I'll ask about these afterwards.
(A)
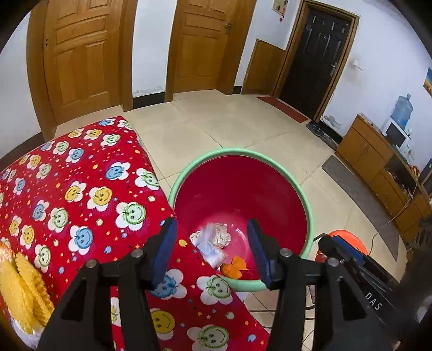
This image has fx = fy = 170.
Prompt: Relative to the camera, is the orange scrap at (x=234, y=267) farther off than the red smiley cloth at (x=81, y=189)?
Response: Yes.

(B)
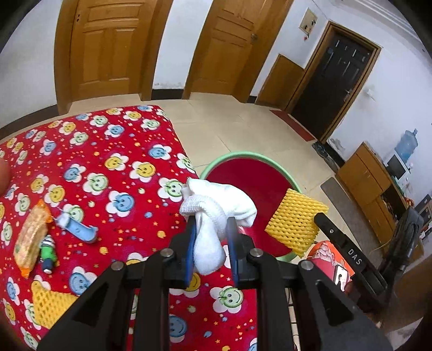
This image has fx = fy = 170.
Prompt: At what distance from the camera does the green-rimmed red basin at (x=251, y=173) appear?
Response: I'd say 393 mm.

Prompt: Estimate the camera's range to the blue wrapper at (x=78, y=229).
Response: 135 mm from the camera.

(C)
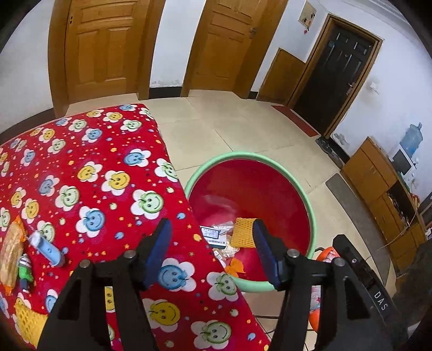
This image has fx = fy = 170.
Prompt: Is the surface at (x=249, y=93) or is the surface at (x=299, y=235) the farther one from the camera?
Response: The surface at (x=249, y=93) is further away.

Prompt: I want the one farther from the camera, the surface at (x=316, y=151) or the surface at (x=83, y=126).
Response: It would be the surface at (x=316, y=151).

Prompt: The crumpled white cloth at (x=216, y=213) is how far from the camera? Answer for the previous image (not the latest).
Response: Estimated at 113 mm.

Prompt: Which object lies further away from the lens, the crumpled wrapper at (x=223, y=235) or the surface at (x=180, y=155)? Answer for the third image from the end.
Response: The surface at (x=180, y=155) is farther.

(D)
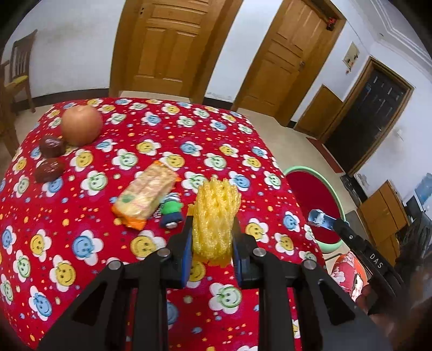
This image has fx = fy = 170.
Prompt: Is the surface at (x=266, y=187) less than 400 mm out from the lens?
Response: Yes.

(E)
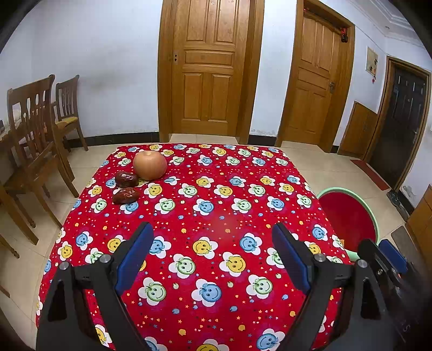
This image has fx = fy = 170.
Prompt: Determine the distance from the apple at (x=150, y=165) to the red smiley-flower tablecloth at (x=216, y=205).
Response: 160 mm

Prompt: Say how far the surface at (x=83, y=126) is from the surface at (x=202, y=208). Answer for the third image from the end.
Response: Just about 322 mm.

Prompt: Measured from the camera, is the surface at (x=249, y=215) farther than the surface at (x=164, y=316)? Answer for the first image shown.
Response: Yes.

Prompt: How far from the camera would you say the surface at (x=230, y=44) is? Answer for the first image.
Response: Approximately 1573 mm.

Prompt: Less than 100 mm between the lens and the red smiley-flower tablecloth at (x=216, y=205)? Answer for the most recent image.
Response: No.

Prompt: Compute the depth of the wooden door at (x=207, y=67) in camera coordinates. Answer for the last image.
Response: Roughly 1494 mm.

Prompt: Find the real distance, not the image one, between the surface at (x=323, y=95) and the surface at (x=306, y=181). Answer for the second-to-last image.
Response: Roughly 2298 mm.

